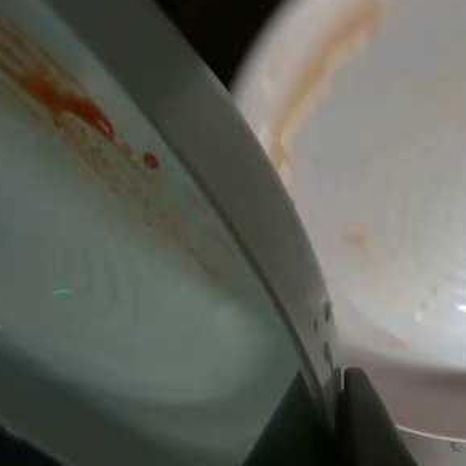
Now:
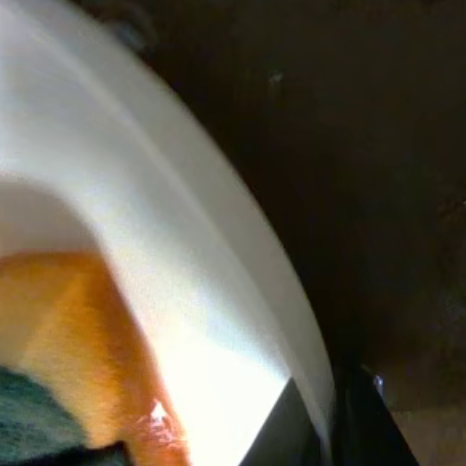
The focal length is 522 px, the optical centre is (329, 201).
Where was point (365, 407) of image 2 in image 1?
on the gripper
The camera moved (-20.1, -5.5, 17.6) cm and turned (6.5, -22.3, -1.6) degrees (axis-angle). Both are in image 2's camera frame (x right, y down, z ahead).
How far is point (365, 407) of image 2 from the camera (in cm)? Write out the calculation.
Same point in image 1: it moves with the camera, so can't triangulate
Depth by eye ≈ 7.5 cm
